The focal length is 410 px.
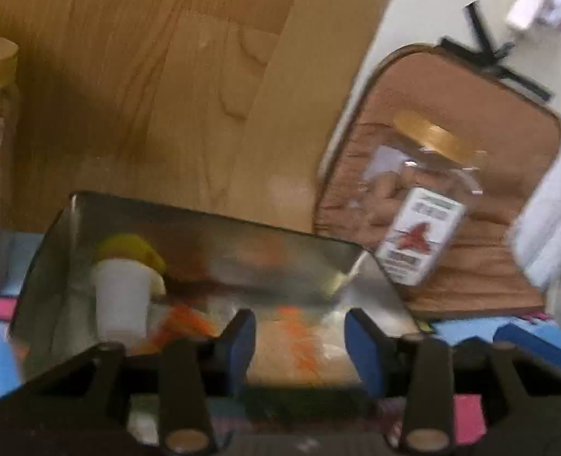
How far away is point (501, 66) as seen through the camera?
39.2cm

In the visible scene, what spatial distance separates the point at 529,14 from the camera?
32.3cm

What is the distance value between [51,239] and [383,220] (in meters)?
0.26

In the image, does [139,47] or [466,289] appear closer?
[139,47]

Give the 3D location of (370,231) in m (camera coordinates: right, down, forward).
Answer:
(0.078, 0.003, 0.351)

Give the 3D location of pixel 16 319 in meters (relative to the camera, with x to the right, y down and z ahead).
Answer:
(-0.103, 0.035, 0.131)

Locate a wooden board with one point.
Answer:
(166, 29)

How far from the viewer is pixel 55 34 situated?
0.26 meters

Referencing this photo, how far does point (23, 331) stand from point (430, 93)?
0.40 metres

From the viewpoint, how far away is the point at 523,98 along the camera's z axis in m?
0.42

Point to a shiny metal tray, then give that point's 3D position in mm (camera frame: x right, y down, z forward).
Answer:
[78, 242], at (-123, 9, 226)

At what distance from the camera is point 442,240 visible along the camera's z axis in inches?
13.83

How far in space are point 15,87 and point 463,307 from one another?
444 millimetres

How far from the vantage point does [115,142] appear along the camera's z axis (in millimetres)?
331

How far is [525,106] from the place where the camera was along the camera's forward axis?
16.71 inches

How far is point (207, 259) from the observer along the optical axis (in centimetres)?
25.9

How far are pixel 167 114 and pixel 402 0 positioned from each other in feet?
0.79

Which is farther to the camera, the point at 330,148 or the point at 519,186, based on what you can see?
the point at 519,186

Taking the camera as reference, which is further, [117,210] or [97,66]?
[97,66]
